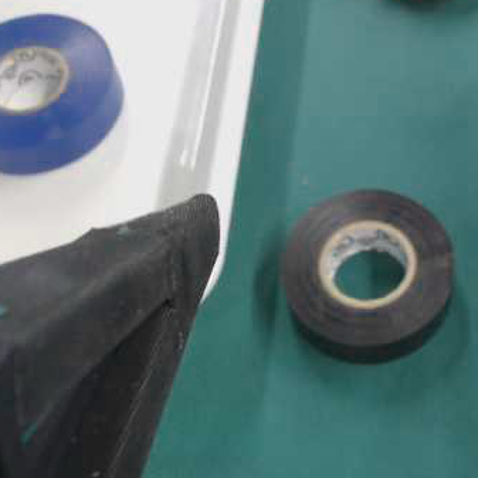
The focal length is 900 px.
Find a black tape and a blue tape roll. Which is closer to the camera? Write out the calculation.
Black tape: at (353, 329), depth ≈ 33.2 cm
Blue tape roll: at (31, 91), depth ≈ 41.0 cm
Depths: 33.2 < 41.0
Closer to the camera: black tape
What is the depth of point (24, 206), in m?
0.384
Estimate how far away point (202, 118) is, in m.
0.406
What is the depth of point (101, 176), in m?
0.391
